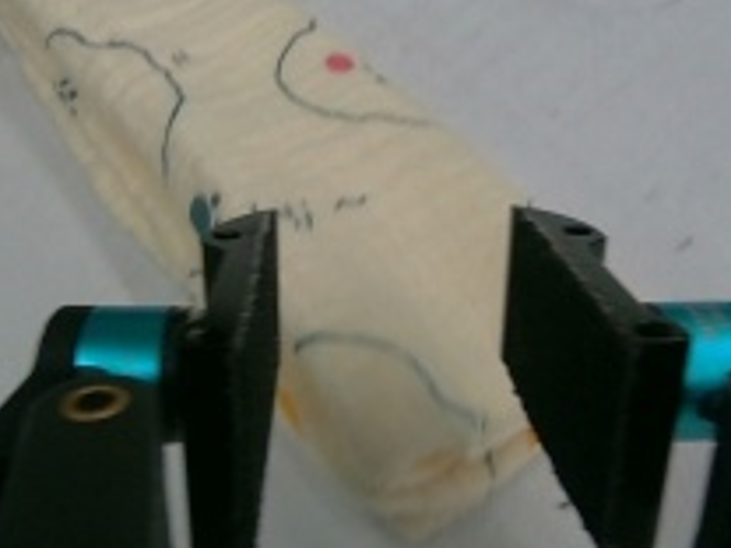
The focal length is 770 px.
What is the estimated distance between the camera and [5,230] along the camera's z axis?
212 millimetres

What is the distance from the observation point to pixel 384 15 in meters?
0.234

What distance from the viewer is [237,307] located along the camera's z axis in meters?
0.080

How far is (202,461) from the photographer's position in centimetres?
7.6

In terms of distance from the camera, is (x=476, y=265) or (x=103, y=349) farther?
(x=476, y=265)

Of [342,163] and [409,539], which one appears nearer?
[409,539]

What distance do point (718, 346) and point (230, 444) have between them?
4.9 cm

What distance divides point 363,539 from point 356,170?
79 mm

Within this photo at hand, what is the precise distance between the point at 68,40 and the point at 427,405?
14.9cm

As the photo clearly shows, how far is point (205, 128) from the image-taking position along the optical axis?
0.185 meters

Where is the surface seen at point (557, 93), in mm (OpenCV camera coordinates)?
(51, -48, 205)

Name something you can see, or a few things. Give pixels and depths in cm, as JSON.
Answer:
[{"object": "cloth", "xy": [223, 72], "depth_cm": 19.8}]

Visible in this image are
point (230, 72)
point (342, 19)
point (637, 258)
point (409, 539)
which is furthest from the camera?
point (342, 19)

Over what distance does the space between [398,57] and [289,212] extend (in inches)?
3.07

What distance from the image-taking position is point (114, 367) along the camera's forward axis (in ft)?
0.252

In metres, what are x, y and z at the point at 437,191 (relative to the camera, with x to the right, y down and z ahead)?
(0.016, -0.019, 0.171)

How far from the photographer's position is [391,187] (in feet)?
0.563

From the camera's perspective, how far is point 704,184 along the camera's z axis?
183 millimetres
